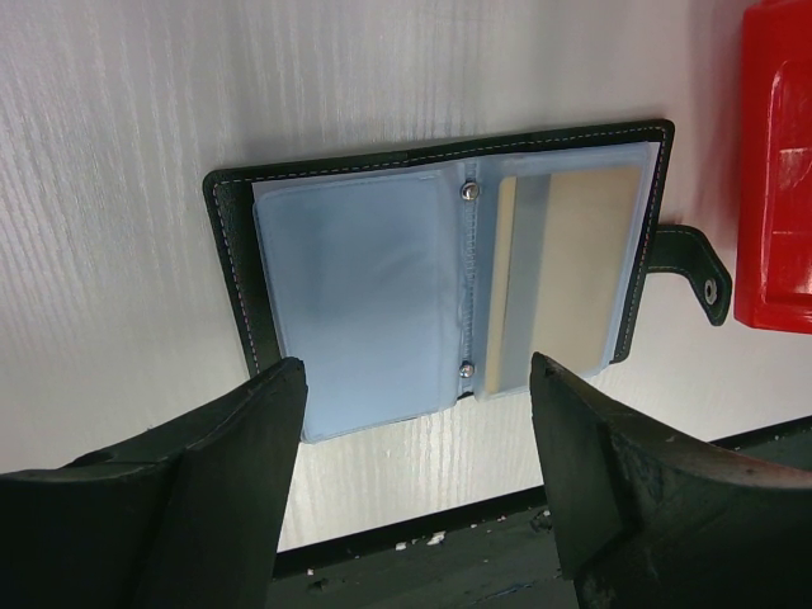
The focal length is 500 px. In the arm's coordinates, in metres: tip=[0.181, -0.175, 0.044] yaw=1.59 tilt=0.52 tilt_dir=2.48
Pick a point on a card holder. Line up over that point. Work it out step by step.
Card holder: at (412, 272)
Where the gripper would land: (391, 330)
Error right in the image ~ 0.007 m
Error up in the image ~ 0.020 m
Image right, in the arm's axes = (cos(yaw), sin(yaw)) = (cos(1.59), sin(1.59)) = (-0.019, 1.000)
Image up, in the arm's axes = (-sin(yaw), cos(yaw)) = (-1.000, -0.019)
Move = error right * image right + error up * image up = 0.007 * (-0.019, 1.000) + 0.020 * (-1.000, -0.019) = (-0.020, 0.007) m
New position = tip + move = (0.181, -0.175) + (-0.020, 0.007) = (0.161, -0.168) m
Length of the move = sqrt((-0.020)**2 + 0.007**2) = 0.021 m
Lined up before the move (within 0.02 m)? 0.021 >= 0.02, so no
